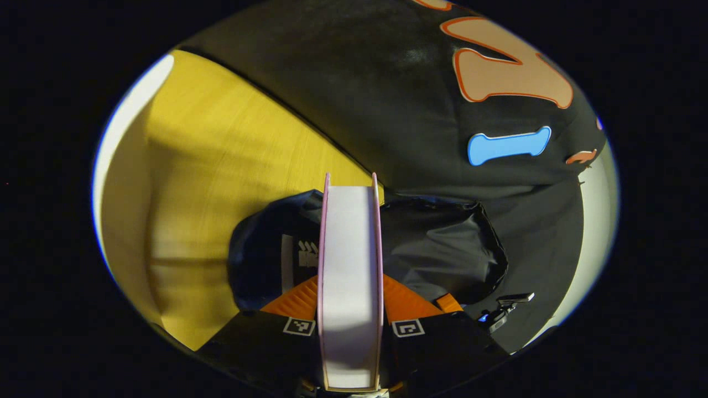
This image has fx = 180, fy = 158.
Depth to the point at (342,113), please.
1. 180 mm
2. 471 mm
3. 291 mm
3.
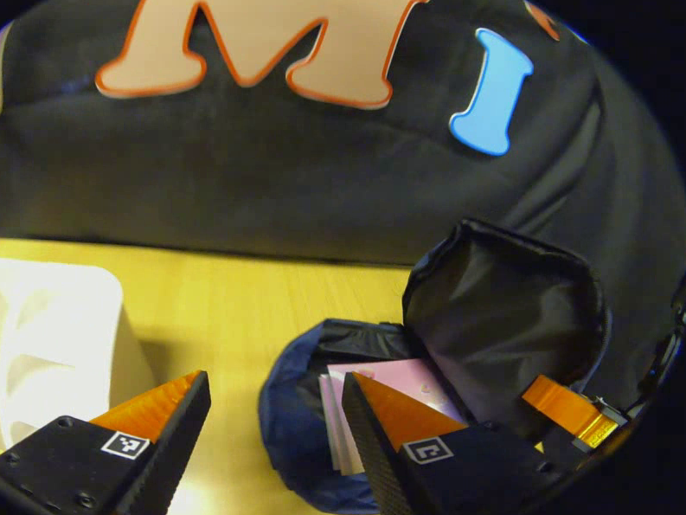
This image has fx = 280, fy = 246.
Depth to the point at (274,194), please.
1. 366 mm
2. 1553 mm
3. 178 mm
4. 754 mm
1.
